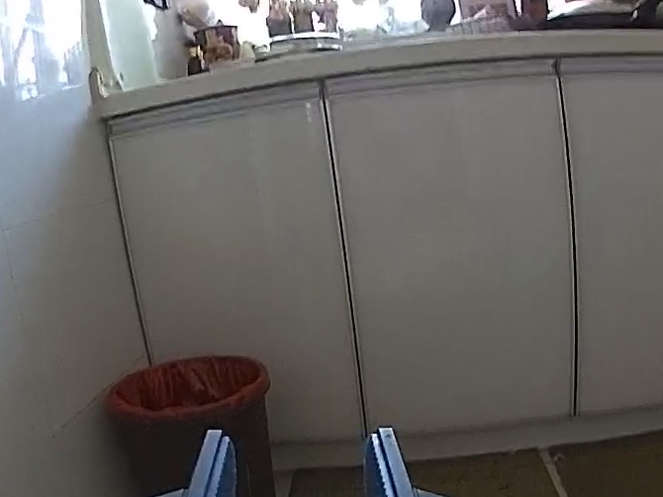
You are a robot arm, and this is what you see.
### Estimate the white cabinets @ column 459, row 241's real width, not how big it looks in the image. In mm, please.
Approximately 389 millimeters.

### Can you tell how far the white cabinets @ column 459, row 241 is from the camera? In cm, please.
100.2 centimeters from the camera.

